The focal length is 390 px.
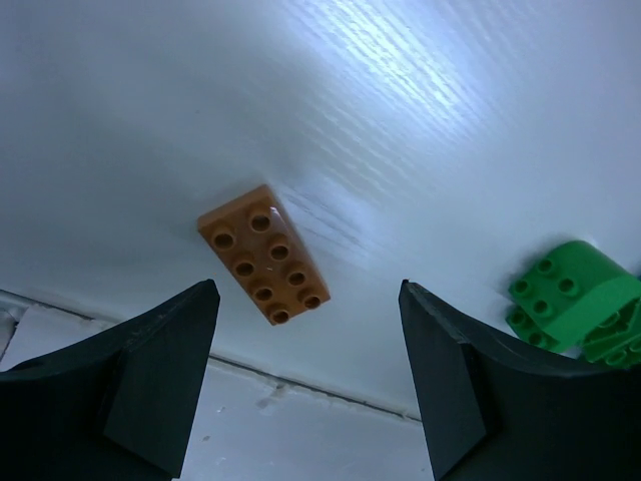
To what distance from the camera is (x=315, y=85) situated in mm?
138

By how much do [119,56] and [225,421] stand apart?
0.627 feet

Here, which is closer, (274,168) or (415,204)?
(274,168)

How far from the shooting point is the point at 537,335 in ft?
0.695

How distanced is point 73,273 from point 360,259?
4.82 inches

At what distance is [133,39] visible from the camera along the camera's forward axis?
120 mm

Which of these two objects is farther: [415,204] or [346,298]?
[346,298]

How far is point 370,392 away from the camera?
0.247m

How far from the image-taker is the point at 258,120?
0.141m

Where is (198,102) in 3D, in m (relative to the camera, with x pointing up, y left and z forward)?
(0.047, 0.043, 0.134)

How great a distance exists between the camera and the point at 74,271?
15.9cm

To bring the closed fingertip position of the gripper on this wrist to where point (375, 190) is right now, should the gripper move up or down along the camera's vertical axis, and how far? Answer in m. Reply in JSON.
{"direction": "up", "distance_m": 0.040}

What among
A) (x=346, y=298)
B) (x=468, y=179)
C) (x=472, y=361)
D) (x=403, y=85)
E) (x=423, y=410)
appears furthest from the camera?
(x=346, y=298)

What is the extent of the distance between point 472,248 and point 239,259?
115 millimetres

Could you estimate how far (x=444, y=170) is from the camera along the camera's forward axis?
0.551 ft

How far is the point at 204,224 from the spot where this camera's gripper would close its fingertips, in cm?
4.7

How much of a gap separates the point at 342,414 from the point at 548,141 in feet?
0.627

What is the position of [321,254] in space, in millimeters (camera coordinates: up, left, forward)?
(-6, 1, 180)

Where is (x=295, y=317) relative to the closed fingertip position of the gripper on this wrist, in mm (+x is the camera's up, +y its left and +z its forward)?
(-20, 8, 49)

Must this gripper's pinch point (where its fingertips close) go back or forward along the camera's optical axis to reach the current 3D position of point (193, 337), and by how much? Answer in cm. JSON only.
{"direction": "back", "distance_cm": 2.4}

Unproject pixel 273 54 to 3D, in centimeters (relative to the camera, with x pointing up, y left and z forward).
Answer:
(6.2, 1.7, 13.0)

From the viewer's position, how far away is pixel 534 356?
7.7cm

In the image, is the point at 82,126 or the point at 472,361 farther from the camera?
the point at 82,126

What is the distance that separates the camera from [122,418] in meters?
0.080

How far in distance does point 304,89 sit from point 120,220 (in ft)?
0.283

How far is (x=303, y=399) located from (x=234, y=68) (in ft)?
0.591

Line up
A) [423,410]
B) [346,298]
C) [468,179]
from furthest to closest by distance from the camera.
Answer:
1. [346,298]
2. [468,179]
3. [423,410]
